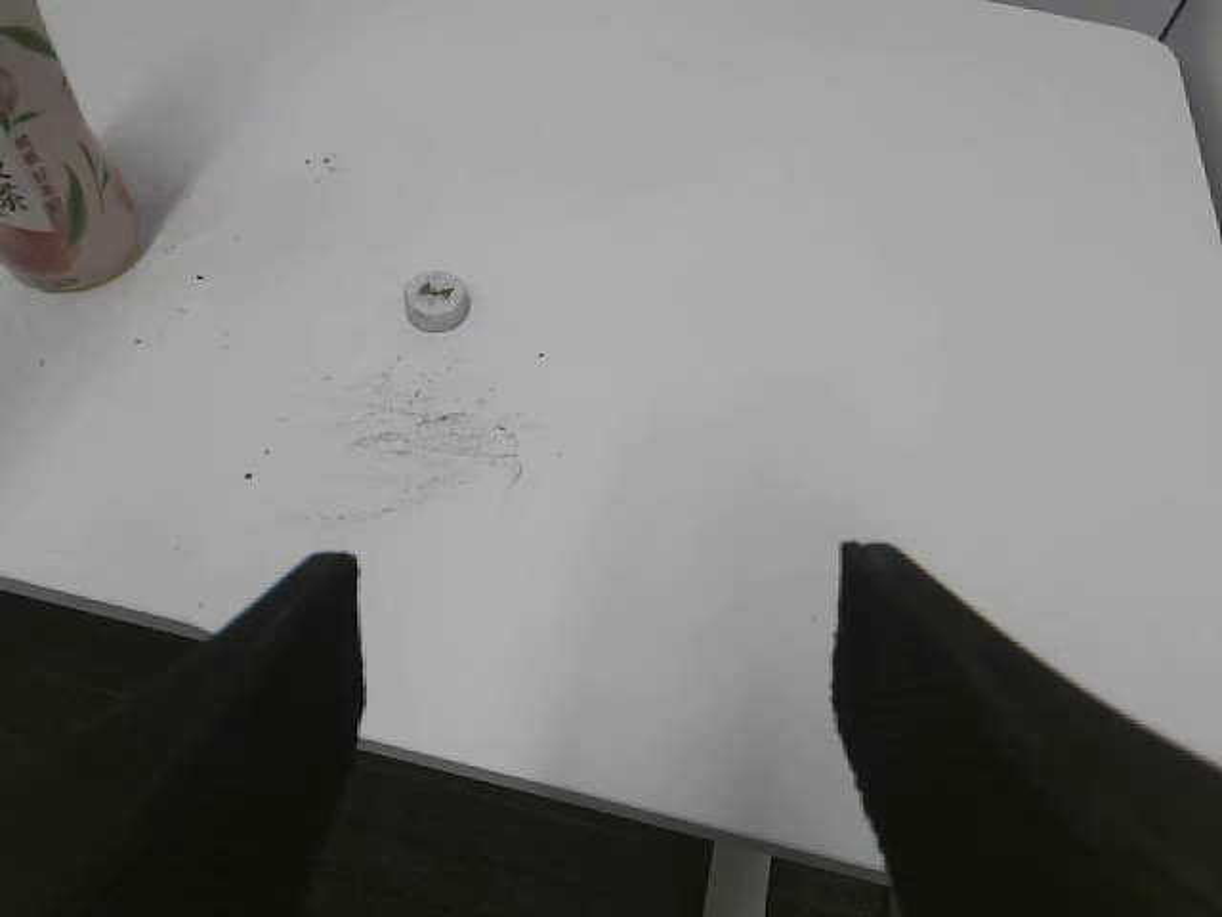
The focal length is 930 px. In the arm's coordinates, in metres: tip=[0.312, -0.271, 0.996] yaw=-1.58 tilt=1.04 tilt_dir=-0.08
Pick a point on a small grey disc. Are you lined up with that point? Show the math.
Small grey disc: pixel (436, 298)
Spot straight below the gripper: (504, 902)
Gap right in the picture ≈ -0.045 m
Gap up in the picture ≈ 0.256 m
Picture right, in the arm's axes = (cos(yaw), sin(yaw)) = (cos(-1.58), sin(-1.58)) = (-0.009, -1.000)
Picture up, in the arm's axes = (-sin(yaw), cos(yaw)) = (1.000, -0.009)
Move = gap right × picture right + gap up × picture up = -0.045 × (-0.009, -1.000) + 0.256 × (1.000, -0.009) = (0.256, 0.043) m
Goal = tip + move = (0.312, -0.271) + (0.256, 0.043) = (0.568, -0.228) m
Distance to move = √(0.256² + 0.043²) = 0.260 m
Lined up (within 0.02 m)? 0.260 ≥ 0.02, so no
